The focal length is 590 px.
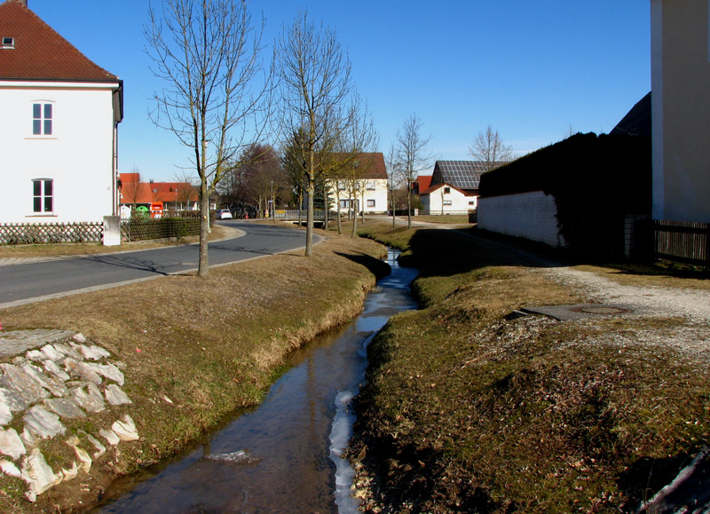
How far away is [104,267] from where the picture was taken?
55.5ft

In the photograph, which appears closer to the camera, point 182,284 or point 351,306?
point 182,284

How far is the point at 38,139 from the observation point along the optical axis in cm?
2580

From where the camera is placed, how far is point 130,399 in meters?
7.05

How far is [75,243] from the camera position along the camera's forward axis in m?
24.5

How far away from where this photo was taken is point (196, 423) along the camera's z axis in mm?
7469

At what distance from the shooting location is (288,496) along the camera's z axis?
5969 mm

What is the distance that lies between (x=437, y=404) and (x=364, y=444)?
3.15 feet

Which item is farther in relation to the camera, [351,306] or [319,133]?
[319,133]

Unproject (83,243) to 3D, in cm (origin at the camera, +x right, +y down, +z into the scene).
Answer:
(-1133, -56, 2462)

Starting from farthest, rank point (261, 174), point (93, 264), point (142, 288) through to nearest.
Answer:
1. point (261, 174)
2. point (93, 264)
3. point (142, 288)

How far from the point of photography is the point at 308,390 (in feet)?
31.2

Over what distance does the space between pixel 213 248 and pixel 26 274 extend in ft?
38.2

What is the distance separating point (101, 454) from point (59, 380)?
3.63 ft

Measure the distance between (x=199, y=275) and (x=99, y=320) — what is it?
17.8ft

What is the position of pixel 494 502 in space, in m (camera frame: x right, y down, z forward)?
(1.09, 1.90, 4.58)

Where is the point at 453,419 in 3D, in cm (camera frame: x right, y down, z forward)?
(104, 172, 625)

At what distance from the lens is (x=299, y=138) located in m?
21.1

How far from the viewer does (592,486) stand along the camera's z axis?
4418 mm

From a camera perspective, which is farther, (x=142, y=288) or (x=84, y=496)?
(x=142, y=288)

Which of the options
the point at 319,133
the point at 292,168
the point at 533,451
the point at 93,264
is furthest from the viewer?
the point at 292,168

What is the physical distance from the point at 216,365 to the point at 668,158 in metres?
14.7

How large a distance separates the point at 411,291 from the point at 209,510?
14.3m
